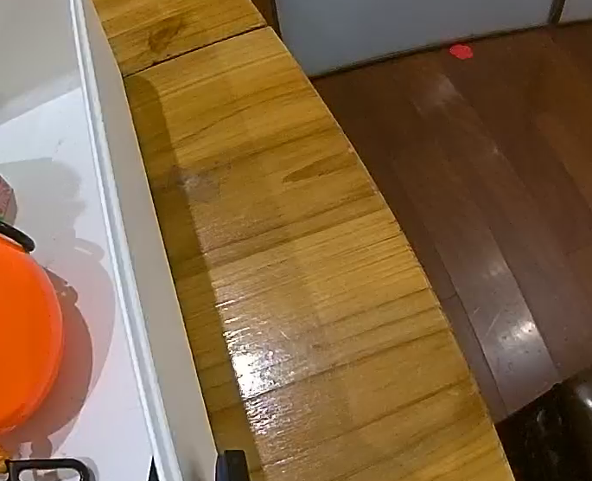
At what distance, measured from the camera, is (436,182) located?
100.6 centimetres

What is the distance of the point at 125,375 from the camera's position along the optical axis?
0.182 meters

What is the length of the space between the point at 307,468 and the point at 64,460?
85 mm

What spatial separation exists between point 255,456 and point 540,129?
1095 millimetres

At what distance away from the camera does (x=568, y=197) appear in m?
0.980

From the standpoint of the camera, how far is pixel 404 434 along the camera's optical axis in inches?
6.66

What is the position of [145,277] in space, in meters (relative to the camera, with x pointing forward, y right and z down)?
(0.118, -0.034, 0.008)

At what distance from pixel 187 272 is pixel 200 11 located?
16.2cm

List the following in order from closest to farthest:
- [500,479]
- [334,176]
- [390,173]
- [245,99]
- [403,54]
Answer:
[500,479], [334,176], [245,99], [390,173], [403,54]

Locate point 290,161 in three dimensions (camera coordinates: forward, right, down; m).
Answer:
(0.224, -0.002, -0.033)

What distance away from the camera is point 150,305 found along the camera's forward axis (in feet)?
0.376

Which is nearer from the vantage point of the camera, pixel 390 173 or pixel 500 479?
pixel 500 479

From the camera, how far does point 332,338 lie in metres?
0.187

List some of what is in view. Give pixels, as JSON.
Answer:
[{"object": "bin", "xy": [140, 239]}]

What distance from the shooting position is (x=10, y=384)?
0.495 feet

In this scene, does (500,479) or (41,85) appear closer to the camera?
(500,479)

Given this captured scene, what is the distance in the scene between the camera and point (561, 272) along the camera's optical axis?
0.905 meters

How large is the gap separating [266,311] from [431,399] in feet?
0.220
